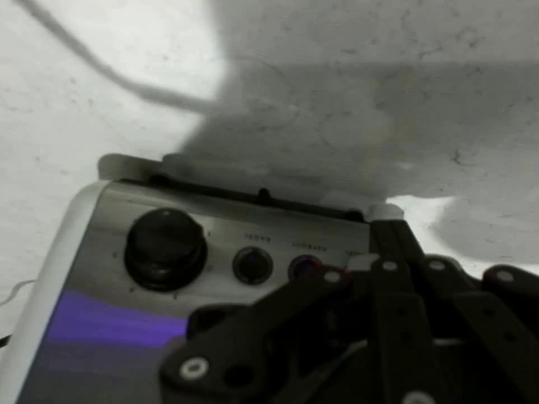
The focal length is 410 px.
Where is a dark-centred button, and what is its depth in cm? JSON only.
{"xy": [253, 265], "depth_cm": 17.0}
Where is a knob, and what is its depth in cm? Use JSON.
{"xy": [165, 250], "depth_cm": 15.3}
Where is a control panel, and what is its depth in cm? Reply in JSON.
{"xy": [214, 289], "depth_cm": 16.1}
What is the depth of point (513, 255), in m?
0.254
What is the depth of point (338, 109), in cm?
16.0
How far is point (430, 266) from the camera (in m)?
0.127
